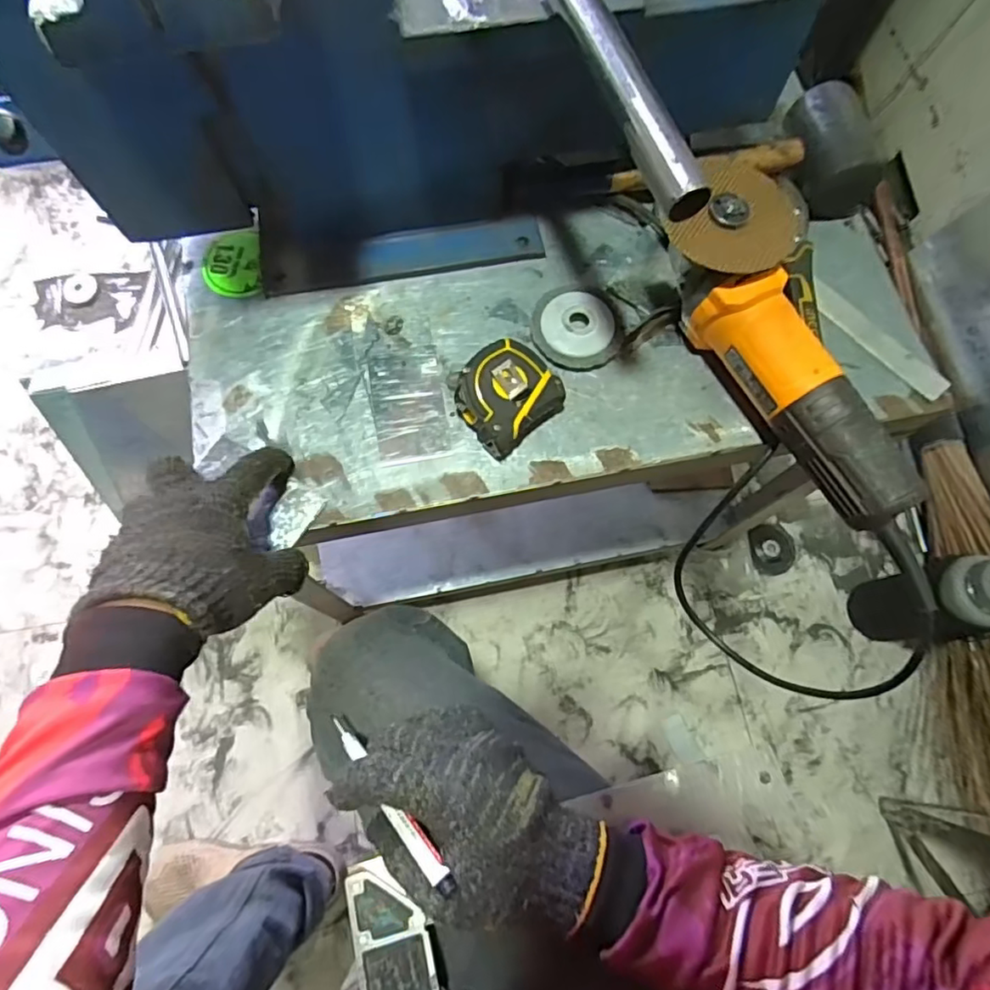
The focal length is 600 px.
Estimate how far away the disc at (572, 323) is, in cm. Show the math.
Edges: (530, 329), (623, 329)
Real size ≈ 7.7 cm
Size in the image = 623 - 530 = 93 px
Depth = focal length · real size / size in the image = 600 · 7.7 / 93 = 49.7 cm
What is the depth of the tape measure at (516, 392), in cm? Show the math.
Edges: (466, 426), (544, 360)
Real size ≈ 7.7 cm
Size in the image = √((544 - 466)² + (426 - 360)²) = 102 px
Depth = focal length · real size / size in the image = 600 · 7.7 / 102 = 45.3 cm
